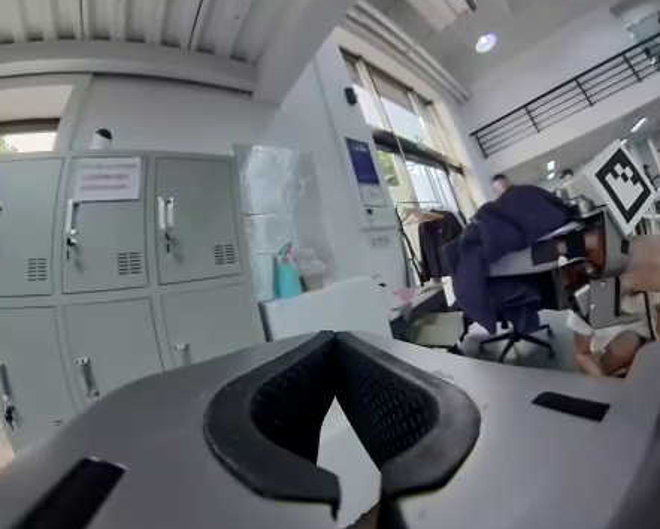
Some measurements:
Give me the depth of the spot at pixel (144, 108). 90.7 centimeters, roughly.
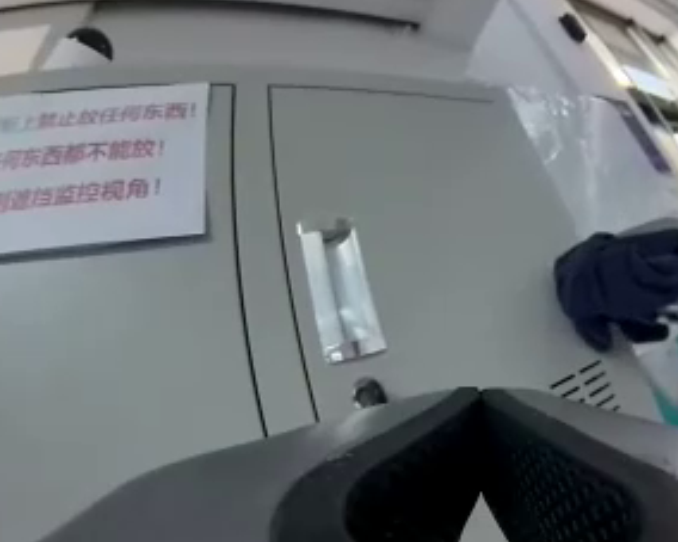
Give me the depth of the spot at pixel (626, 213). 46.9 centimeters, roughly.
